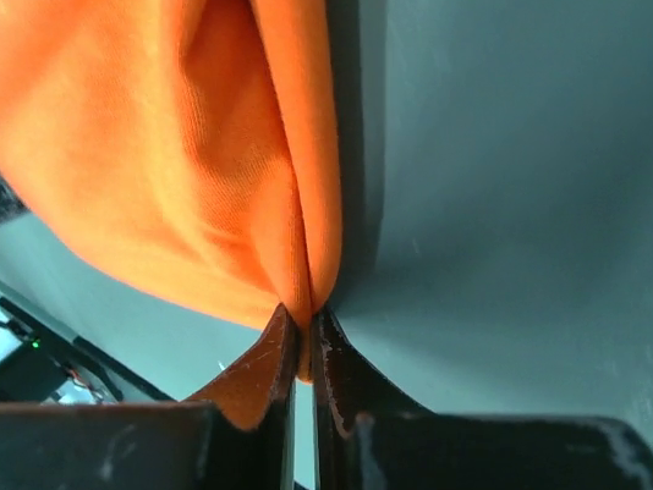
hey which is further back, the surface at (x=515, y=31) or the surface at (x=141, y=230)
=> I'd go with the surface at (x=141, y=230).
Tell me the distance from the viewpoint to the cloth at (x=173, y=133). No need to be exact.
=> Around 11 centimetres.
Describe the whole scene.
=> Bright orange fabric hangs in folds from the upper left, with its lower tip held between two dark gripper fingers at the bottom. Behind it is a smooth, plain grey-green surface with soft shadows. At the lower left edge there is some dark equipment with a small green light.
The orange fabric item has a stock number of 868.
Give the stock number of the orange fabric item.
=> Stock number 868.
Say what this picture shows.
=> A dark two-fingered gripper is pinching the edge of a piece of orange fabric above a plain grey-green surface.
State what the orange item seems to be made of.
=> It seems to be made of soft, finely knitted fabric.
